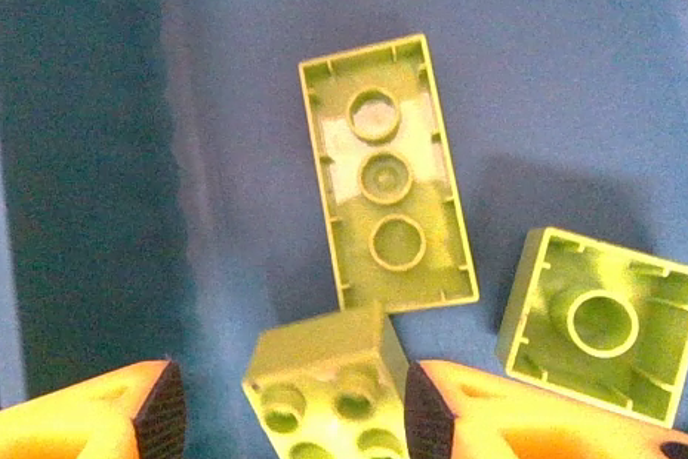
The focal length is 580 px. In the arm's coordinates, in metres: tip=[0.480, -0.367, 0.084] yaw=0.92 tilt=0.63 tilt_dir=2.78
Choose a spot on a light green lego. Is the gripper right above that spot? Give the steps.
Light green lego: at (326, 376)
Where the gripper would land: (316, 364)
Gap right in the image ~ 0.002 m
Gap up in the image ~ -0.001 m
Image right, in the arm's axes = (cos(yaw), sin(yaw)) = (cos(0.92), sin(0.92)) = (0.606, 0.796)
Image up, in the arm's axes = (-sin(yaw), cos(yaw)) = (-0.796, 0.606)
Move = gap right * image right + gap up * image up = 0.002 * (0.606, 0.796) + (-0.001) * (-0.796, 0.606) = (0.002, 0.001) m
Goal = tip + move = (0.480, -0.367) + (0.002, 0.001) = (0.482, -0.366) m
Length of the move = sqrt(0.002**2 + 0.001**2) = 0.002 m
Lined up (within 0.02 m)? 0.002 < 0.02, so yes
